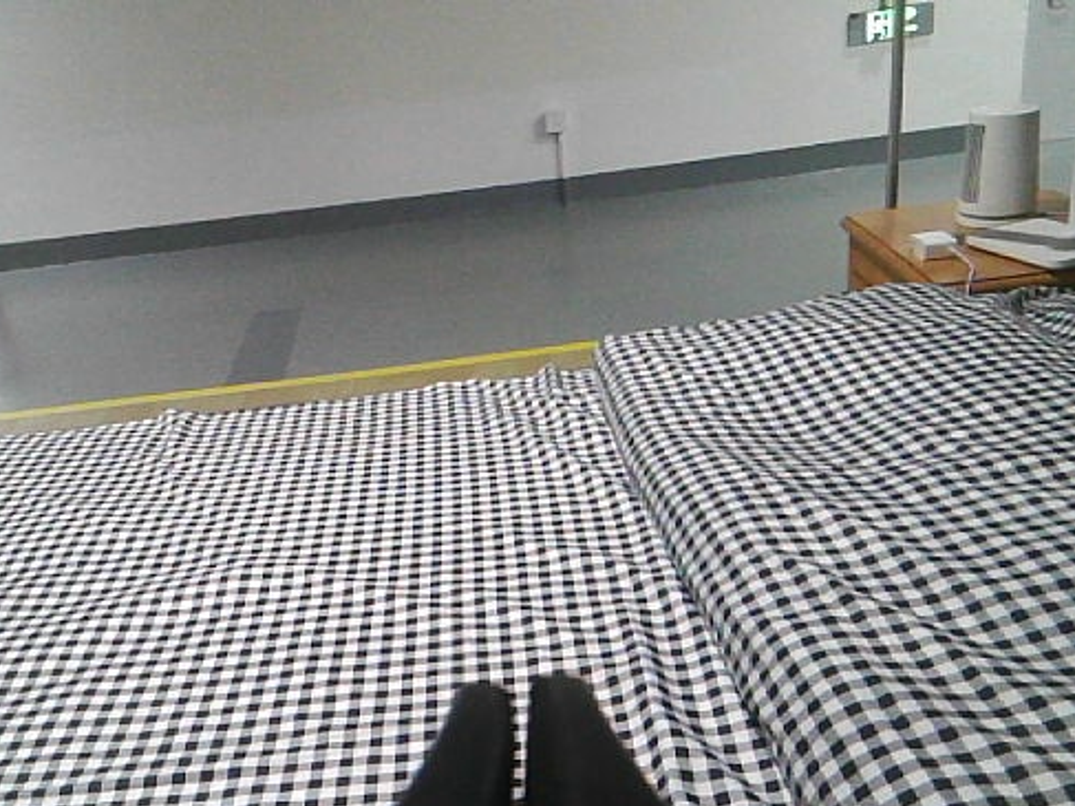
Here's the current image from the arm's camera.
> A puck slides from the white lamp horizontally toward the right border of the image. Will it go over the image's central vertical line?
no
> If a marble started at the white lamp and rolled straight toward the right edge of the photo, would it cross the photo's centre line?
no
